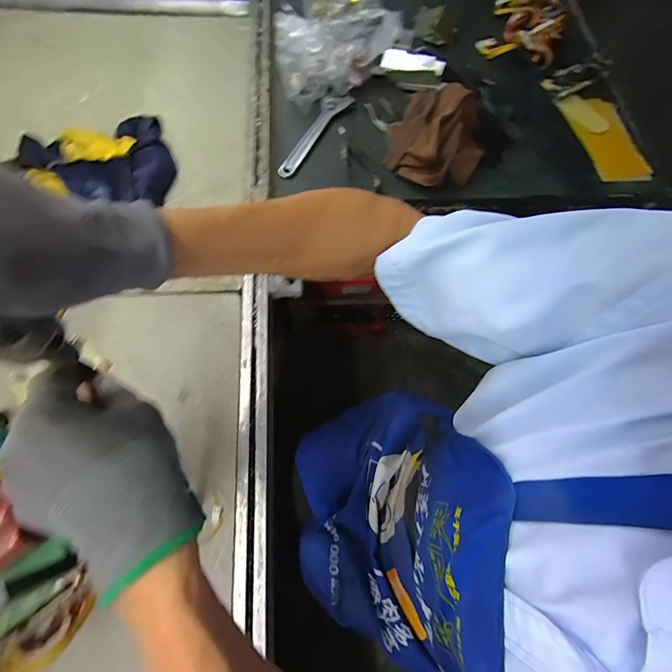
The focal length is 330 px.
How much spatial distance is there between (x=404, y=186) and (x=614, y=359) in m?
0.53

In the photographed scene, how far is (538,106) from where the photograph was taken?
0.73 m

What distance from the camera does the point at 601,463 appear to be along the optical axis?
0.18 meters

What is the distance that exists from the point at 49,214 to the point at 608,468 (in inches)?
11.55

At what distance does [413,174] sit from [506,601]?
2.009 feet

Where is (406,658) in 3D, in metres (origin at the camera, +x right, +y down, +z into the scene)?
(0.093, 0.425, 0.436)

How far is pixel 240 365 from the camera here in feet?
1.66

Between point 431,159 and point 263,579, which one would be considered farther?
point 431,159

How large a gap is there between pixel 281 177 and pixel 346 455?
0.51 metres

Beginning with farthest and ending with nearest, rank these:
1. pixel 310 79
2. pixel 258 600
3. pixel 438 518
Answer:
pixel 310 79, pixel 258 600, pixel 438 518

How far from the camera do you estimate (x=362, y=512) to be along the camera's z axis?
0.52 meters

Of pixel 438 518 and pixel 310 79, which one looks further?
pixel 310 79

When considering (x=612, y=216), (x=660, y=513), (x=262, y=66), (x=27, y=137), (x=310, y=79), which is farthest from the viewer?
(x=262, y=66)

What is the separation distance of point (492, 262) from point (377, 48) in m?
0.72

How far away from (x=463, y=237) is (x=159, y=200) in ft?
1.85

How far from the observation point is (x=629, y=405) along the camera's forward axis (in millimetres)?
167

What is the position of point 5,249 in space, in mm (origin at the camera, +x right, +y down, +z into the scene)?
(-119, -31, 119)

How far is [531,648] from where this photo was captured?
0.589ft

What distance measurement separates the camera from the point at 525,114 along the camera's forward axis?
28.19 inches

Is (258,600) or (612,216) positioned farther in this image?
(258,600)

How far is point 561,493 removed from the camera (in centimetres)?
19.3

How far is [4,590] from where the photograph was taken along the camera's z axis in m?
0.16

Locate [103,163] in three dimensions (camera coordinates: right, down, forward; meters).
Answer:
(-0.386, -0.288, 0.550)
